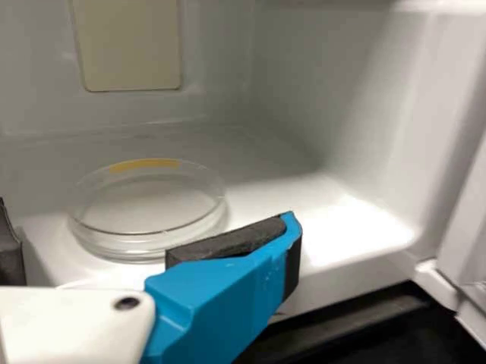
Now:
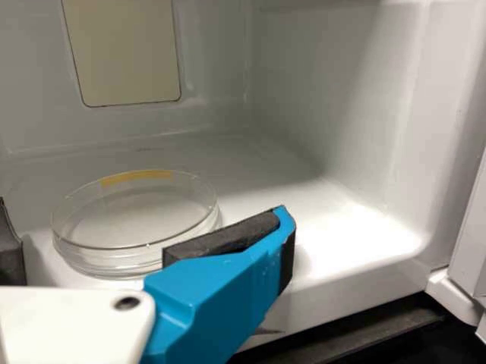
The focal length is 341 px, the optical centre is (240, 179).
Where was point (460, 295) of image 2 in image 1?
[445, 283]
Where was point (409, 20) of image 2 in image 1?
[414, 29]
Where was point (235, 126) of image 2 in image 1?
[233, 116]
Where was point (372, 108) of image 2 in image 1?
[373, 108]
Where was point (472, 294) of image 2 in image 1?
[456, 283]
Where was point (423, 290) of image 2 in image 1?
[410, 279]
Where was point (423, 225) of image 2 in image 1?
[416, 219]
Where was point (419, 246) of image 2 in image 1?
[411, 239]
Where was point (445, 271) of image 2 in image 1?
[433, 262]
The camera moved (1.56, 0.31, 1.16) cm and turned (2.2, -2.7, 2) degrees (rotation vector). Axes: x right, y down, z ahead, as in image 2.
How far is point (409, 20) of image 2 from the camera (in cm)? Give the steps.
Match in image 1: (414, 29)
Lens distortion: small
With the camera's turn undone = (414, 29) rotated by (-2.2, 2.7, -2) degrees = (426, 35)
Disparity in x = 426 - 409 = 17 px
Pixels from centre = 426 - 240 = 186 px
Depth = (focal length · move right - pixels from centre · move ahead) / disparity = (341 · 1.56 - 186 · 1.16) / 17 = (531.96 - 215.76) / 17 = 316.2 / 17 = 18.6 cm
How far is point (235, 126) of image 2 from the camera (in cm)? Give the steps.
Match in image 1: (233, 116)
Lens distortion: small
With the camera's turn undone = (233, 116) rotated by (-2.2, 2.7, -2) degrees = (247, 129)
Disparity in x = 247 - 235 = 12 px
Pixels from centre = 247 - 240 = 7 px
Depth = (focal length · move right - pixels from centre · move ahead) / disparity = (341 · 1.56 - 7 · 1.16) / 12 = (531.96 - 8.12) / 12 = 523.84 / 12 = 43.7 cm
